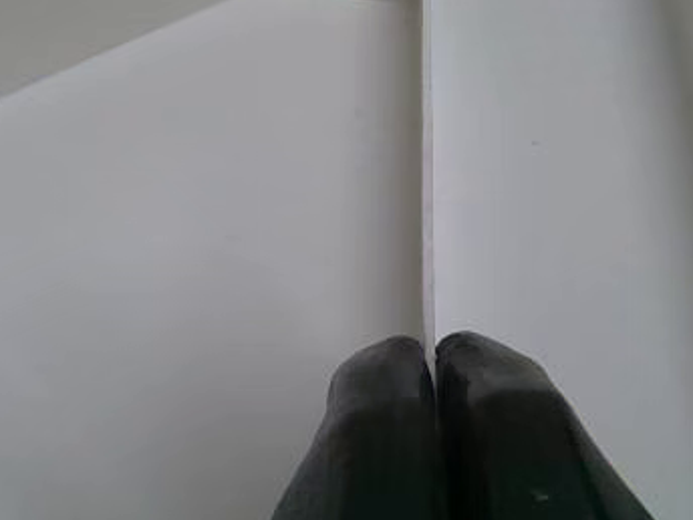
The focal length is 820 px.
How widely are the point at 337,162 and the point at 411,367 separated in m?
0.094

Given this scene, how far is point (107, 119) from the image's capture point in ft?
0.638

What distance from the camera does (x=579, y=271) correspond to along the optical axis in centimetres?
14.5

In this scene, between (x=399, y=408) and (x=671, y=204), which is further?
(x=671, y=204)

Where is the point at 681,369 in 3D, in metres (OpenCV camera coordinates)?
(0.054, 0.018, 0.132)

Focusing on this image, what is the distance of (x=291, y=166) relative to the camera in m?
0.173

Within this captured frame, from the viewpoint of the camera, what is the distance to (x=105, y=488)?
135mm

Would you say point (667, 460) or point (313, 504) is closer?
point (313, 504)

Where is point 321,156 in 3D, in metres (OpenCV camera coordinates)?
(-0.005, -0.021, 0.173)

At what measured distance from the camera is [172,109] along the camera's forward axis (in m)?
0.191

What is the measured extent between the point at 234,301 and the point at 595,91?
0.271 feet

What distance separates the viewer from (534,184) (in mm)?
157

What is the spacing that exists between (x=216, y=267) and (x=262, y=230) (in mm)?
12

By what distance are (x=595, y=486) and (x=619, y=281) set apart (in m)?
0.085

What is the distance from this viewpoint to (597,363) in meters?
0.134

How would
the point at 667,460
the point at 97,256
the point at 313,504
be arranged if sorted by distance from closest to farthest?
the point at 313,504 → the point at 667,460 → the point at 97,256

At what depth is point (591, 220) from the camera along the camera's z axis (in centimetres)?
15.0

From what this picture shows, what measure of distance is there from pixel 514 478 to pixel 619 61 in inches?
5.07

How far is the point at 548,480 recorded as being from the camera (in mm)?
63

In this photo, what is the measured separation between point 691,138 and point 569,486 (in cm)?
11.3

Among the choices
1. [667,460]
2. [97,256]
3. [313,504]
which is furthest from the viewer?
[97,256]

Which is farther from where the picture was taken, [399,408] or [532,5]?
[532,5]

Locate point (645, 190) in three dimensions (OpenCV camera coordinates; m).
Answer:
(0.055, -0.013, 0.152)
